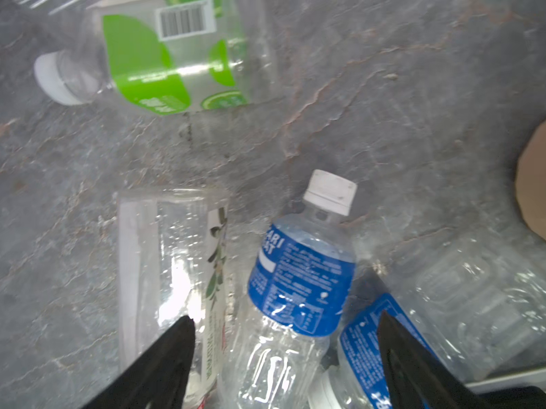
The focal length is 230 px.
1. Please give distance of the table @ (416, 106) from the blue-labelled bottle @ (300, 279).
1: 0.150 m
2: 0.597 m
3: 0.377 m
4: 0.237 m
1
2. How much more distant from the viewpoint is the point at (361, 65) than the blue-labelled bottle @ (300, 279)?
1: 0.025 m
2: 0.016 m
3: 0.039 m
3
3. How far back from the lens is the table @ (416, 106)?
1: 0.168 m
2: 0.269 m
1
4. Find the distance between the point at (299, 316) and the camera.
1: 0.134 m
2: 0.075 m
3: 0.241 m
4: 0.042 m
1
